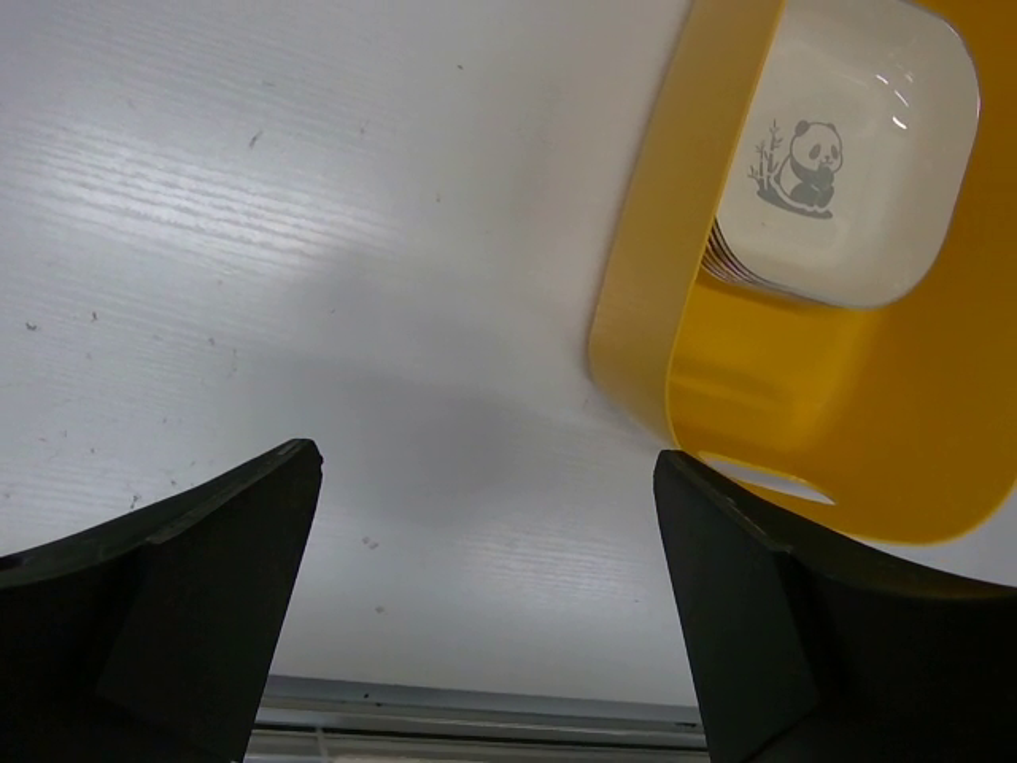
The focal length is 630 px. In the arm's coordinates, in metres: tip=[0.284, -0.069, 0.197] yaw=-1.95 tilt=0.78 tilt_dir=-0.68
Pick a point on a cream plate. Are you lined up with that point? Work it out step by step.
Cream plate: at (852, 154)
Going straight down, the gripper lands at: (396, 369)
Gap right in the picture ≈ 0.234 m
Gap up in the picture ≈ 0.115 m
Picture right, in the arm's axes = (cos(yaw), sin(yaw)) = (cos(-1.95), sin(-1.95)) = (-0.370, -0.929)
Picture up, in the arm's axes = (-sin(yaw), cos(yaw)) = (0.929, -0.370)
Move = gap right · picture right + gap up · picture up = 0.234 · (-0.370, -0.929) + 0.115 · (0.929, -0.370) = (0.020, -0.260) m
Goal = tip + move = (0.284, -0.069) + (0.020, -0.260) = (0.304, -0.329) m
Length of the move = √(0.020² + (-0.260)²) = 0.261 m
Lined up (within 0.02 m)? 0.261 ≥ 0.02, so no
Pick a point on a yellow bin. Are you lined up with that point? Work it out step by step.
Yellow bin: at (884, 409)
Going straight down, the gripper lands at: (396, 369)
Gap right in the picture ≈ 0.280 m
Gap up in the picture ≈ -0.025 m
Picture right, in the arm's axes = (cos(yaw), sin(yaw)) = (cos(-1.95), sin(-1.95)) = (-0.370, -0.929)
Picture up, in the arm's axes = (-sin(yaw), cos(yaw)) = (0.929, -0.370)
Move = gap right · picture right + gap up · picture up = 0.280 · (-0.370, -0.929) + (-0.025) · (0.929, -0.370) = (-0.127, -0.251) m
Goal = tip + move = (0.284, -0.069) + (-0.127, -0.251) = (0.157, -0.320) m
Length of the move = √((-0.127)² + (-0.251)²) = 0.281 m
Lined up (within 0.02 m)? 0.281 ≥ 0.02, so no
